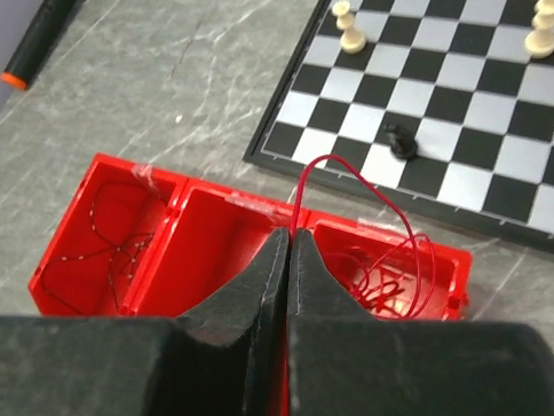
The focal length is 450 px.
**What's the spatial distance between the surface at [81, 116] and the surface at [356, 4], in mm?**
Around 384 mm.

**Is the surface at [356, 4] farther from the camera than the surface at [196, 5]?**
no

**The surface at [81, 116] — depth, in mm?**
Close to 607 mm.

